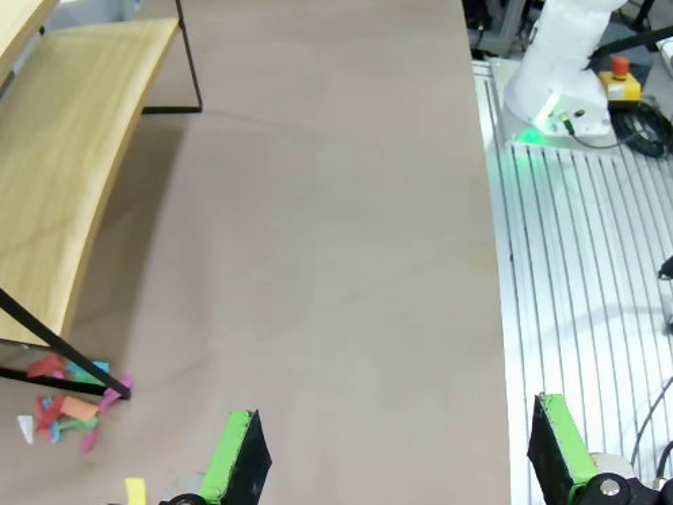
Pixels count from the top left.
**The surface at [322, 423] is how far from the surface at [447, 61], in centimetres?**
Somewhere around 57.9 centimetres.

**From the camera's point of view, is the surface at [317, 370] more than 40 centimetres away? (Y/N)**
Y

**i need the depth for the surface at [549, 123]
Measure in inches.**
The camera is 32.6 inches from the surface at [549, 123].

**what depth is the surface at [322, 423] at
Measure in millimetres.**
The camera is 466 millimetres from the surface at [322, 423].

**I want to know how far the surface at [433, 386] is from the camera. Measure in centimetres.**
48.6 centimetres.

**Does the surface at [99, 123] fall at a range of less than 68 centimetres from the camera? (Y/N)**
Y

